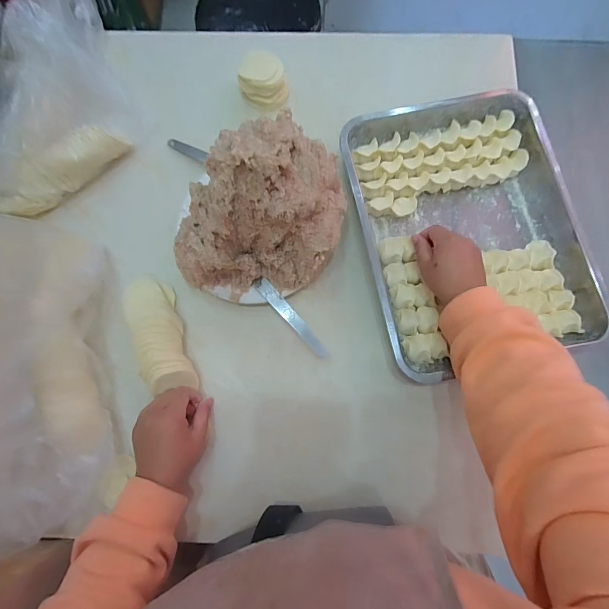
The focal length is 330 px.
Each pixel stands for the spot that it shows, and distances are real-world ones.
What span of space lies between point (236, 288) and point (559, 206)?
1.565 ft

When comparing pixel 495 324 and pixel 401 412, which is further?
pixel 401 412

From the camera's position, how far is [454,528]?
419 mm

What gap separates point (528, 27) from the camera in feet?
4.98

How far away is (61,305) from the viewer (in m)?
0.43

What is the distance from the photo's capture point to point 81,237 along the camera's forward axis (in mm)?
476

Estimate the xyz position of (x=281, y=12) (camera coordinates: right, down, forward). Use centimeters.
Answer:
(-5.9, -71.2, 84.2)

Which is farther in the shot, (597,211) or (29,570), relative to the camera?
(597,211)

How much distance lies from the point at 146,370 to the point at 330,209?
31.6cm

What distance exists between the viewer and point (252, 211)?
1.324 ft

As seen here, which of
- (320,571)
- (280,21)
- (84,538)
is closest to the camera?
(320,571)

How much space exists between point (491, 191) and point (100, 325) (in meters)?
0.62

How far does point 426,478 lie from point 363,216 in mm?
366

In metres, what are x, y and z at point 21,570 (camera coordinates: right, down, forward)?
(-0.298, 0.280, 0.325)

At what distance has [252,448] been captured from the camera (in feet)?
1.46

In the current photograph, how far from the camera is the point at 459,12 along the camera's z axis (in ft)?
4.91

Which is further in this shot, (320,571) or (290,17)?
(290,17)

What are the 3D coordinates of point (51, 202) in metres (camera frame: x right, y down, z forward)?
(-0.392, -0.157, 0.505)

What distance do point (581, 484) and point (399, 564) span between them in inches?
5.72

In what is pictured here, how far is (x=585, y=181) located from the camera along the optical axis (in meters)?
1.40

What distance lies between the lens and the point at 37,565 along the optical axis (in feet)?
1.14

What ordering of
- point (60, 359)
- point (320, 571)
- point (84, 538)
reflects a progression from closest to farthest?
1. point (320, 571)
2. point (84, 538)
3. point (60, 359)

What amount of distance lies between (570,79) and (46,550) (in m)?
2.21
